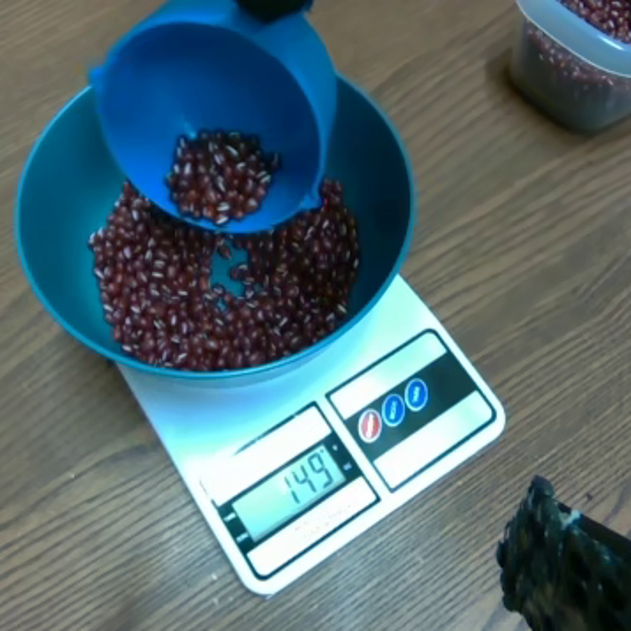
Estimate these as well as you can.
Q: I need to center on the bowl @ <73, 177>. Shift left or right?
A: Left.
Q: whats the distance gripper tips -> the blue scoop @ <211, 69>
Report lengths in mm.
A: 158 mm.
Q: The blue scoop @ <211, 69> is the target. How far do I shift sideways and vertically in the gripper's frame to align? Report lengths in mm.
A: Left: 12 mm, up: 63 mm.
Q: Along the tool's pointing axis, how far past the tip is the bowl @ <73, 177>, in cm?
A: 20.6 cm.
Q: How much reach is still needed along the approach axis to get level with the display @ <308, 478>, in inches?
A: 5.5 in.
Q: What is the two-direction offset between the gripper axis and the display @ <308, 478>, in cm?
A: Right: 3.0 cm, down: 11.5 cm.
